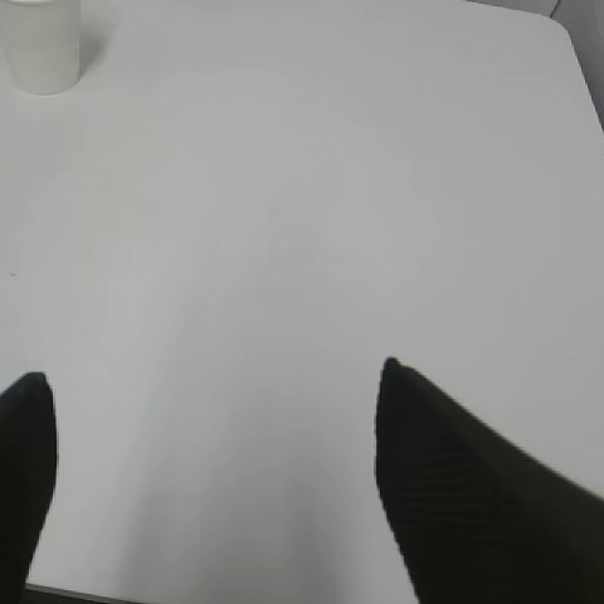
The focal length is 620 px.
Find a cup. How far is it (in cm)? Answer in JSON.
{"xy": [38, 44], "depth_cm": 44.8}
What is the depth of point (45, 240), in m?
0.407
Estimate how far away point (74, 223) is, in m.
0.418
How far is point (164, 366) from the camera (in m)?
0.363
